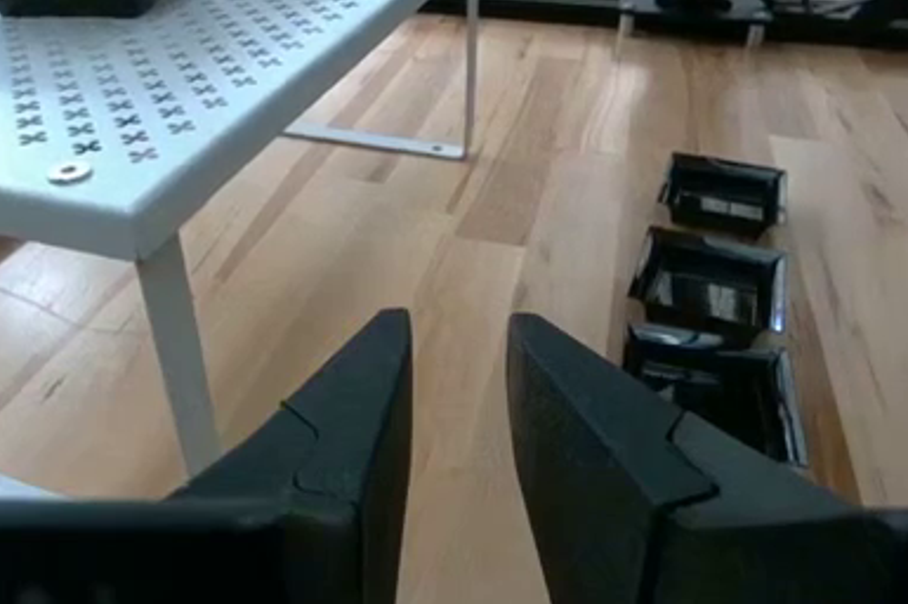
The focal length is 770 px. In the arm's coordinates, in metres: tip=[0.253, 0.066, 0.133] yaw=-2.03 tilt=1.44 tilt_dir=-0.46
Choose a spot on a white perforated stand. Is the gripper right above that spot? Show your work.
White perforated stand: pixel (55, 130)
Going straight down, the gripper lands: below the picture
Error right in the picture ≈ -0.098 m
Error up in the picture ≈ 0.091 m
Picture right, in the arm's axes = (cos(yaw), sin(yaw)) = (cos(-2.03), sin(-2.03)) = (-0.443, -0.896)
Picture up, in the arm's axes = (-sin(yaw), cos(yaw)) = (0.896, -0.443)
Move = error right · picture right + error up · picture up = -0.098 · (-0.443, -0.896) + 0.091 · (0.896, -0.443) = (0.125, 0.047) m
New position = tip + move = (0.253, 0.066) + (0.125, 0.047) = (0.378, 0.113) m
Length of the move = √(0.125² + 0.047²) = 0.134 m
Lined up (within 0.02 m)? 0.134 ≥ 0.02, so no
